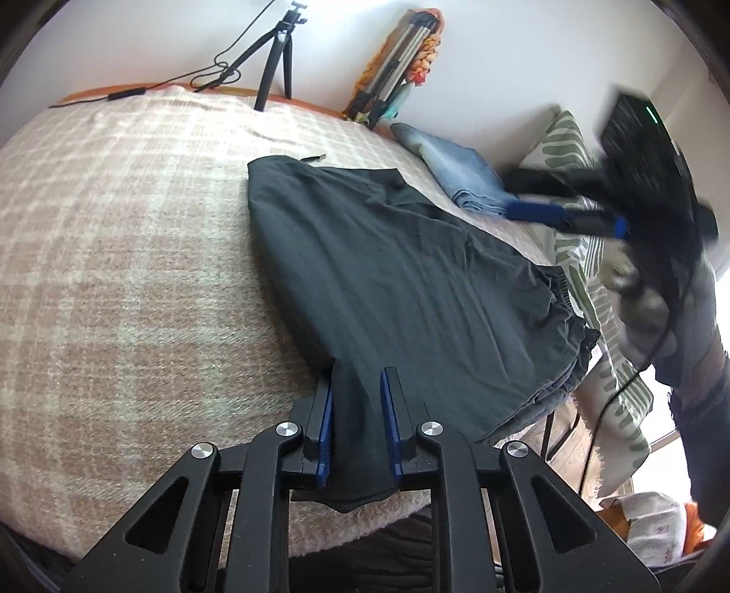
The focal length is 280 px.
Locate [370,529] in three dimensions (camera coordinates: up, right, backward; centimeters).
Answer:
(-12.1, 0.6, -11.1)

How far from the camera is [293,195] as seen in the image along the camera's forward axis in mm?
214

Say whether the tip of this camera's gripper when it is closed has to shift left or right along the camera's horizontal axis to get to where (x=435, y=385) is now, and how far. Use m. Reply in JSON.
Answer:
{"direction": "right", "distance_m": 0.051}

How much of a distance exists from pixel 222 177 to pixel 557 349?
41.3 centimetres

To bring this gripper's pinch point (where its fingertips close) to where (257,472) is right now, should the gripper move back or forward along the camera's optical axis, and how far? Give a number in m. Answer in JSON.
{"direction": "back", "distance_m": 0.074}

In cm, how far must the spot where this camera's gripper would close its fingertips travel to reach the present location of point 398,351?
5.3

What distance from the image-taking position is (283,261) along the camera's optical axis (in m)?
0.17

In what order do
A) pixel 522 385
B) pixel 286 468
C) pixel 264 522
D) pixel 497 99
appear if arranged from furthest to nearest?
pixel 497 99 → pixel 522 385 → pixel 286 468 → pixel 264 522

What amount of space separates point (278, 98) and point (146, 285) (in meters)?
0.47

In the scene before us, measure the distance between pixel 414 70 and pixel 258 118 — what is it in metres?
0.33

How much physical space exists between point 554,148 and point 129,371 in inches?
39.60

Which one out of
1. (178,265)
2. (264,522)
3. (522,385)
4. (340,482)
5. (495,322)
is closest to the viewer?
(264,522)

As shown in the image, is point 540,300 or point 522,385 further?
point 540,300

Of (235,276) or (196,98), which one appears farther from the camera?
(196,98)

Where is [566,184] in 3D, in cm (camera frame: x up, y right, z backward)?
(6.2, 11.2, -11.0)

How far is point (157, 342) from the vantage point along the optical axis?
0.375 ft

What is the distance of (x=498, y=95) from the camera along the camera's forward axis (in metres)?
0.52

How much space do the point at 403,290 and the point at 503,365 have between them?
114 mm

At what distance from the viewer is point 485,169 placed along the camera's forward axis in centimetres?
58.3

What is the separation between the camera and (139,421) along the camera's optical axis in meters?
0.09

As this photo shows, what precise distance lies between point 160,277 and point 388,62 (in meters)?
0.55

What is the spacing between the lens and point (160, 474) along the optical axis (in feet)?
0.26

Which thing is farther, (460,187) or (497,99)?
(497,99)

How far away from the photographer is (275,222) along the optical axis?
0.18 m

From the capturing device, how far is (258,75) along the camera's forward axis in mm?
380

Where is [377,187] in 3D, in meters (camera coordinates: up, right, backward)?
(0.121, 0.020, -0.284)

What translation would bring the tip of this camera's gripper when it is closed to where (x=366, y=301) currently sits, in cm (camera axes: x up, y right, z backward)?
(3.4, 0.6, -5.6)
